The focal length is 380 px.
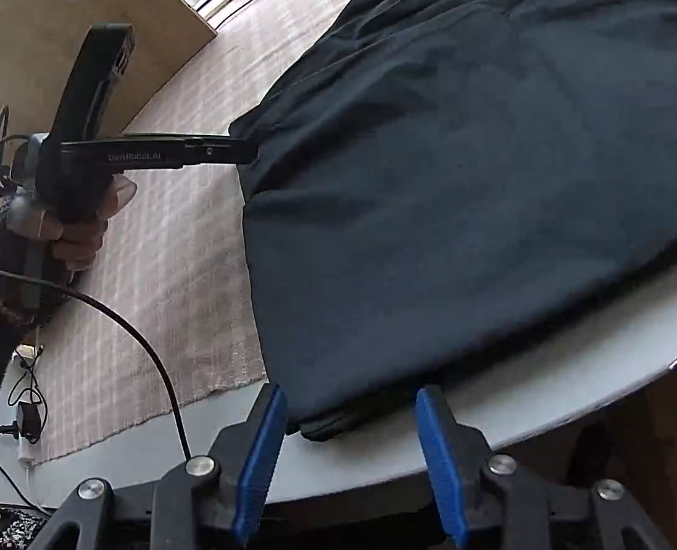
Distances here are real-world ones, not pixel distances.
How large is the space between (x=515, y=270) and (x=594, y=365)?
0.055 m

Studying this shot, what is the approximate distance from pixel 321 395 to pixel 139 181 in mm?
416

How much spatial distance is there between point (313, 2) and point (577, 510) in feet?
1.642

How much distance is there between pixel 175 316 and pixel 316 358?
166 millimetres

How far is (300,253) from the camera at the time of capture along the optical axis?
0.738ft

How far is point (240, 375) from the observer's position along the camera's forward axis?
0.776ft

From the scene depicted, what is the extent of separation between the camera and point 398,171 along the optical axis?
0.683 feet

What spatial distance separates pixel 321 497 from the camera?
179 millimetres

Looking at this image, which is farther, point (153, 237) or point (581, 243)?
point (153, 237)

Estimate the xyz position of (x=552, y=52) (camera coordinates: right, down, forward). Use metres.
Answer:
(0.135, -0.145, 0.184)

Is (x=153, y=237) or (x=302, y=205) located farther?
(x=153, y=237)

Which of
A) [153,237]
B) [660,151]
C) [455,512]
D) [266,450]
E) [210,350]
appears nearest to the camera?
[455,512]

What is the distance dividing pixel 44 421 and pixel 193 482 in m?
0.633

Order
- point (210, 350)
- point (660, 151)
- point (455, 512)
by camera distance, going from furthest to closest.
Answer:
point (210, 350) → point (660, 151) → point (455, 512)

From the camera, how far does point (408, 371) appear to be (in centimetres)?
16.0

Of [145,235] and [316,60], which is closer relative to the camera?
[316,60]

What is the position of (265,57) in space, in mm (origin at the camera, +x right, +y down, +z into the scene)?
(-84, -246, 372)

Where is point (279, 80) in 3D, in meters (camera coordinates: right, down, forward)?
(-0.053, -0.174, 0.304)

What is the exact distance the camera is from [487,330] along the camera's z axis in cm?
14.9

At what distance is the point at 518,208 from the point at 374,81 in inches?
5.17

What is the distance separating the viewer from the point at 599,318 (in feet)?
0.443

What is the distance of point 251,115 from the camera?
29.6 cm

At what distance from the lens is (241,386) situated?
0.234 meters
